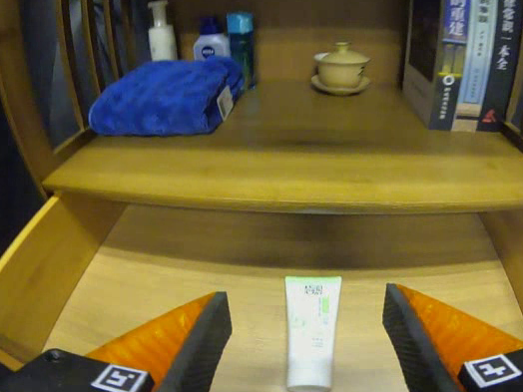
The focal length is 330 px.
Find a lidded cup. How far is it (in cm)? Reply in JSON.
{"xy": [341, 65], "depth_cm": 45.5}
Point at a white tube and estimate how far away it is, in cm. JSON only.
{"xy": [312, 334], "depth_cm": 25.5}
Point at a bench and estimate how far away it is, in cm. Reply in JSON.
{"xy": [295, 169], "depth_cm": 30.5}
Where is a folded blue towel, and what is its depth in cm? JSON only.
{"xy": [166, 98], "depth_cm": 34.5}
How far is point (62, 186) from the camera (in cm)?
27.8
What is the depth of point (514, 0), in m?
0.28
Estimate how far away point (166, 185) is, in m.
0.28
